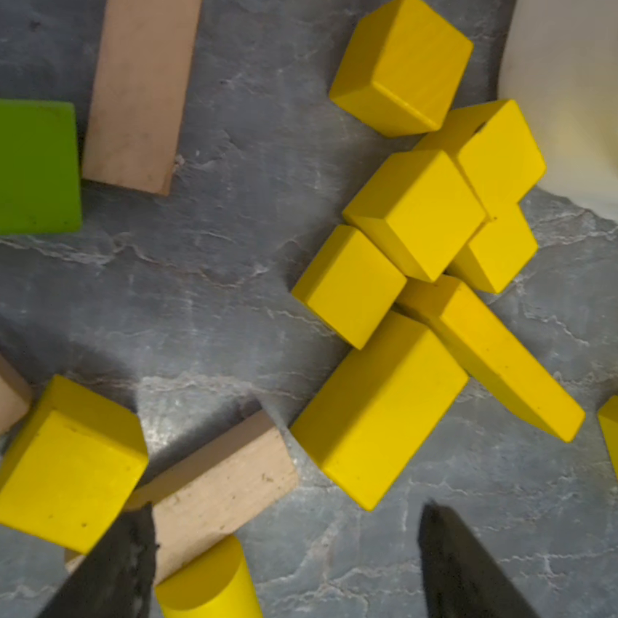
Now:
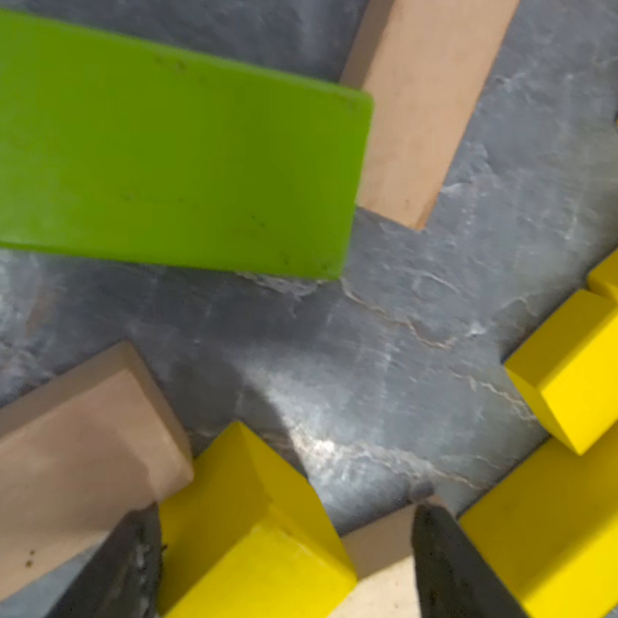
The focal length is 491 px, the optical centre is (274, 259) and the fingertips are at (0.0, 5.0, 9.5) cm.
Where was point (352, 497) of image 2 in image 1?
[190, 421]
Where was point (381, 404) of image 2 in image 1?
[194, 340]
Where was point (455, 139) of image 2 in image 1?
[175, 126]
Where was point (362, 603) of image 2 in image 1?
[201, 498]
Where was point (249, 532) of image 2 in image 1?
[38, 433]
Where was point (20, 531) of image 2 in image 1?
out of view
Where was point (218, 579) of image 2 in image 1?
[25, 474]
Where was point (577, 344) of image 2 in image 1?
[328, 262]
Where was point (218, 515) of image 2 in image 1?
[29, 430]
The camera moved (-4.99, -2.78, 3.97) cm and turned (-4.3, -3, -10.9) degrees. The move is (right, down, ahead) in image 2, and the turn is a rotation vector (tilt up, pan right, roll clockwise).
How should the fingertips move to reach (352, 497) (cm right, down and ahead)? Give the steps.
Same point in image 1: (190, 421)
Lens distortion: small
Without the rotation = (190, 421) rotated by (4.3, 3, 10.9) degrees = (193, 364)
Disparity in x = 193 - 352 = -159 px
Pixels from centre = 193 - 274 = -81 px
Depth = (focal length · move right - pixels from centre · move ahead) / disparity = (491 · (-4.99) - (-81) · 3.97) / (-159) = (-2450.09 - (-321.57)) / (-159) = -2128.52 / (-159) = 13.4 cm
Right of the camera ≈ 2.1 cm
Down from the camera ≈ 6.1 cm
Offset = (right, down, depth) - fingertips = (2.1, 6.1, 13.4) - (0.0, 5.0, 9.5) = (2.1, 1.1, 3.9) cm
Is that point where the fingertips would close? no
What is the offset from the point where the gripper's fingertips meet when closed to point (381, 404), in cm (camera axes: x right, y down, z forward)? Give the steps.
Same point in image 1: (194, 340)
Lens distortion: small
Without the rotation = (194, 340) rotated by (4.3, 3, 10.9) degrees = (210, 288)
Disparity in x = 210 - 381 = -171 px
Pixels from centre = 210 - 274 = -64 px
Depth = (focal length · move right - pixels from centre · move ahead) / disparity = (491 · (-4.99) - (-64) · 3.97) / (-171) = (-2450.09 - (-254.08)) / (-171) = -2196.01 / (-171) = 12.8 cm
Right of the camera ≈ 2.8 cm
Down from the camera ≈ 3.6 cm
Offset = (right, down, depth) - fingertips = (2.8, 3.6, 12.8) - (0.0, 5.0, 9.5) = (2.8, -1.4, 3.3) cm
Is that point where the fingertips would close? no
